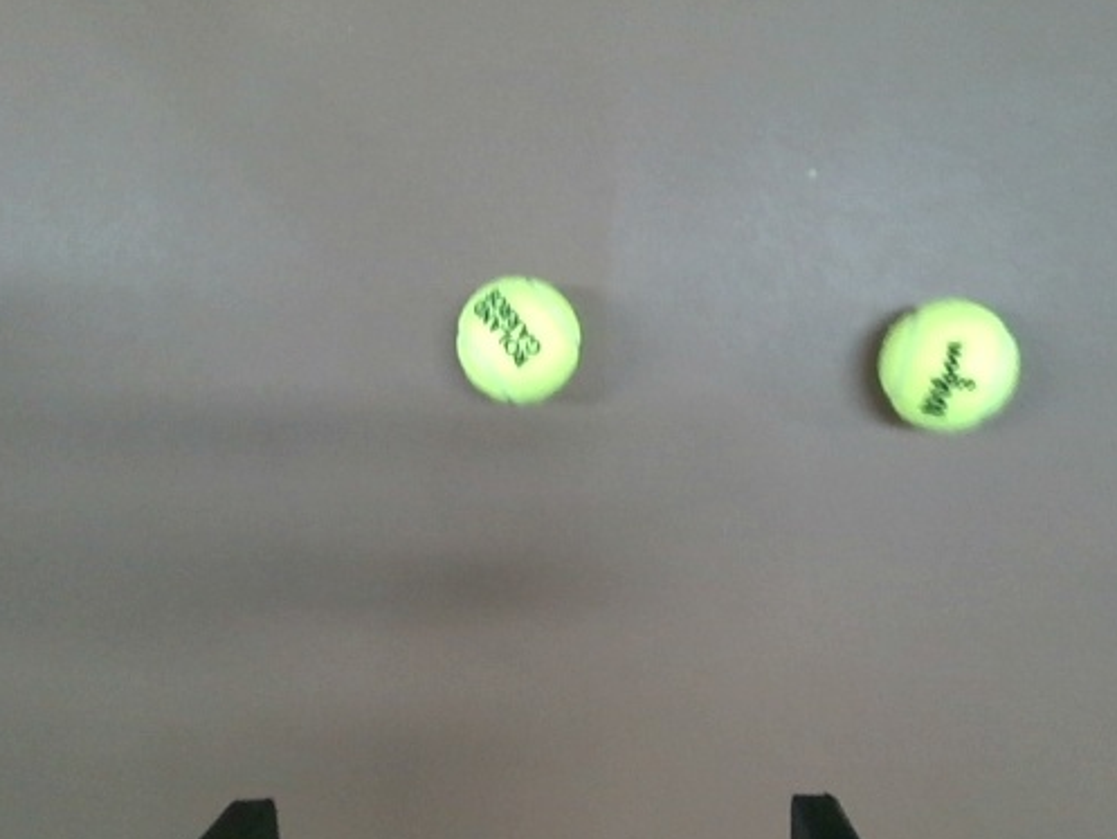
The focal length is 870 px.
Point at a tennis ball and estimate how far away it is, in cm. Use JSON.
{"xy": [951, 356], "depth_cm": 43.6}
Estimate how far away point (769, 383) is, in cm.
50.3
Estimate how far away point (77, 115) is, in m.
0.511
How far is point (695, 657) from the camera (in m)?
0.536
